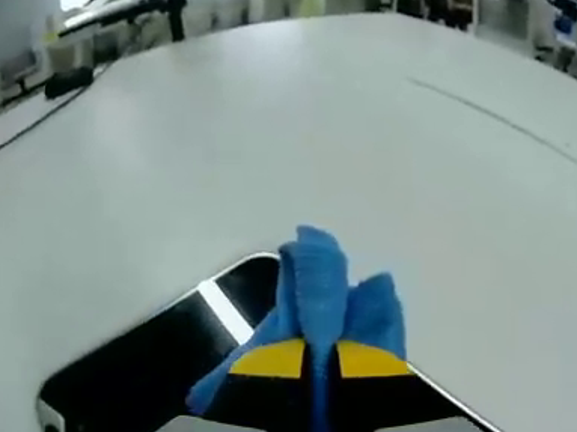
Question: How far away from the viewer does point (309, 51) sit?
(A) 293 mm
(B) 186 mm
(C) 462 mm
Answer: (C)

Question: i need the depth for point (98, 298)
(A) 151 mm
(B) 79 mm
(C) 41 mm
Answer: (A)

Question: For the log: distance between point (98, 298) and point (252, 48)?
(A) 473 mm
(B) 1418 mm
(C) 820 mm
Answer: (A)

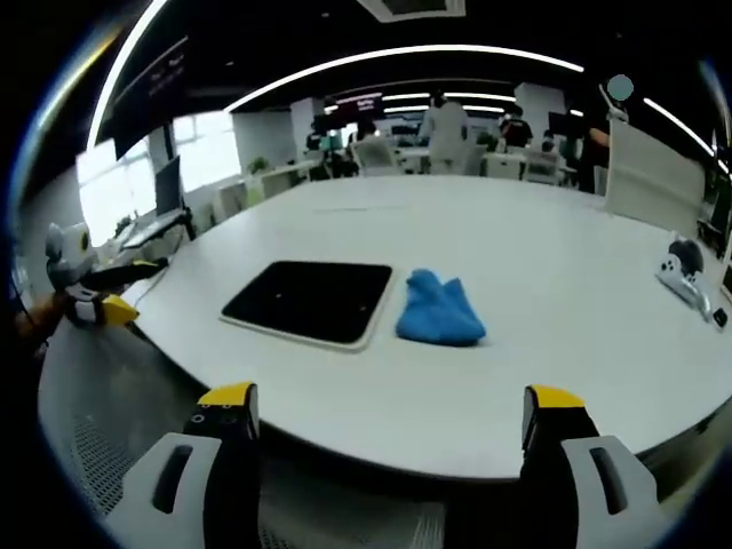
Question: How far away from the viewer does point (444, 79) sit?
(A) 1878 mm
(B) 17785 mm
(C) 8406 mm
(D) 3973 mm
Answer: (D)

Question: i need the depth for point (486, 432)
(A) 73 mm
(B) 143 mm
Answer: (B)

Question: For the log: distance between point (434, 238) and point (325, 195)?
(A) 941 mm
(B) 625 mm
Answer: (B)

